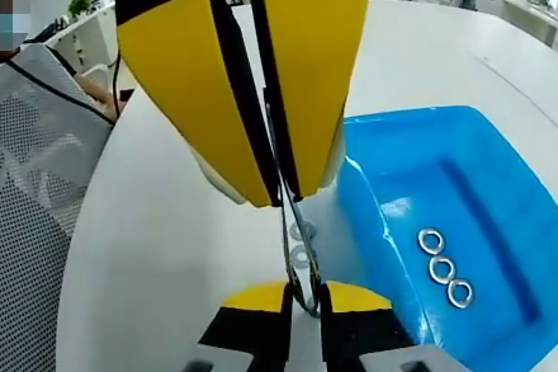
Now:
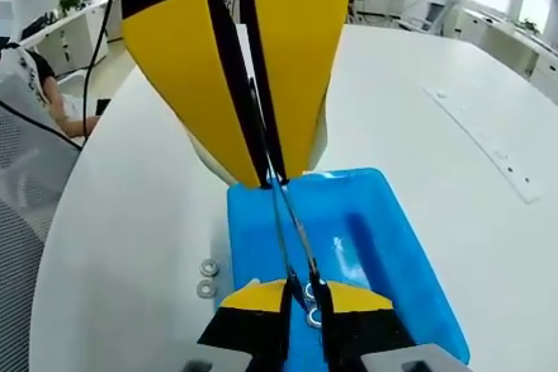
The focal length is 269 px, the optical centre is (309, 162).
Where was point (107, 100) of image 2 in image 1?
[130, 91]
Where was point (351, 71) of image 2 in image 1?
[396, 36]
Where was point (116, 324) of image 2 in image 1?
[172, 320]
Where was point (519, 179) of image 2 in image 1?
out of view
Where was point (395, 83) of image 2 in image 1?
[440, 47]
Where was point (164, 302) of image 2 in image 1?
[240, 283]
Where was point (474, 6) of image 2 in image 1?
out of view
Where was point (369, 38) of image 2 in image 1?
[402, 10]
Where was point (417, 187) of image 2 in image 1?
hidden
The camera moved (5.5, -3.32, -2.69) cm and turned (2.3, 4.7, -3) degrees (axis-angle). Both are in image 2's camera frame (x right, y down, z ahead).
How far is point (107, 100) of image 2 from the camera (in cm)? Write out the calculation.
Match in image 1: (130, 91)
Lens distortion: too large to triangulate
Depth by eye ≈ 73.8 cm
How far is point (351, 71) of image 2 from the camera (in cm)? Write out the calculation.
Match in image 1: (396, 36)
Lens distortion: too large to triangulate
Depth by eye ≈ 48.7 cm
